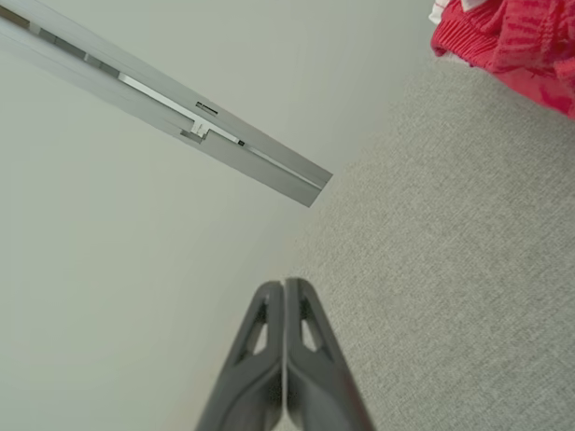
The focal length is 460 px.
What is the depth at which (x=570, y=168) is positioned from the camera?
21.4cm

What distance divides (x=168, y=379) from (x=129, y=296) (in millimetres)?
250

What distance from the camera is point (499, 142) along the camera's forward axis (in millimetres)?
262

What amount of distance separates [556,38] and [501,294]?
10.8 centimetres

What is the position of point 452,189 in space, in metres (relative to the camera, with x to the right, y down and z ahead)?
(0.098, -0.015, 0.279)

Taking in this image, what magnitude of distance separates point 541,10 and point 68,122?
28.19 inches

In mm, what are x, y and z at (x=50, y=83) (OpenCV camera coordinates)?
(-359, -200, 700)

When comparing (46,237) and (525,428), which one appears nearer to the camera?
(525,428)

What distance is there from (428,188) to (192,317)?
2.428ft

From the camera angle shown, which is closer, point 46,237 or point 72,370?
point 46,237

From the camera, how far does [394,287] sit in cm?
28.1

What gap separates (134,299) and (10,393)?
432mm

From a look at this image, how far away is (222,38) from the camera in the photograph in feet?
2.260

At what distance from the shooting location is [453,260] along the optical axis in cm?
24.9

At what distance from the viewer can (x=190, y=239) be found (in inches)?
33.47

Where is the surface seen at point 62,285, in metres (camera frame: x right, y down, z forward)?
(-0.442, 0.137, 0.879)

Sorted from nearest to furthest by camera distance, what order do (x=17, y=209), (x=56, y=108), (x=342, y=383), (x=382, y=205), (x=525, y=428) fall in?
(x=342, y=383) → (x=525, y=428) → (x=382, y=205) → (x=56, y=108) → (x=17, y=209)

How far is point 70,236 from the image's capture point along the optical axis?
82.9cm

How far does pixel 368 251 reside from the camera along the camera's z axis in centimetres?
32.5

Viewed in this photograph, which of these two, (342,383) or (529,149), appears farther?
(529,149)

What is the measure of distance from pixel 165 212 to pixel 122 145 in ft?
0.451

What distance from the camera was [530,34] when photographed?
17.0 centimetres

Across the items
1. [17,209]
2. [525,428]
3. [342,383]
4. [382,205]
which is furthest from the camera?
[17,209]
